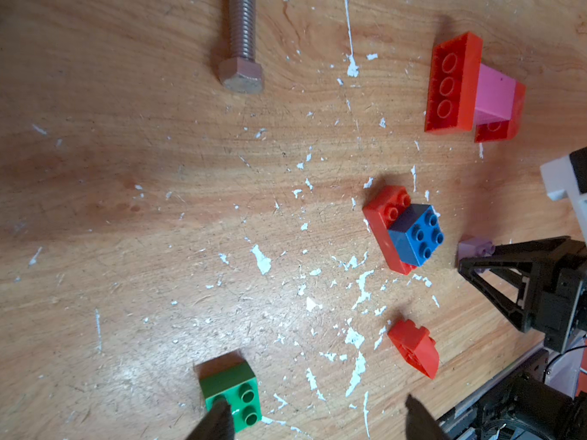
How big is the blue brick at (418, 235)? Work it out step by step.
Physical size ≈ 3.8 cm
Edge pixels: (398, 216), (434, 250)
Apparent size = √((434 − 398)² + (250 − 216)²) = 50 px
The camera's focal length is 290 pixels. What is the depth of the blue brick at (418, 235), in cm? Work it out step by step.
Depth = focal length × physical size / apparent size = 290 × 3.8 / 50 = 22.0 cm
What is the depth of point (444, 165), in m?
0.275
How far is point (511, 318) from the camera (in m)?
0.279
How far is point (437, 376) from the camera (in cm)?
33.3
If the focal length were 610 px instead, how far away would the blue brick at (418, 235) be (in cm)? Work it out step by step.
Depth = focal length × physical size / apparent size = 610 × 3.8 / 50 = 46.4 cm
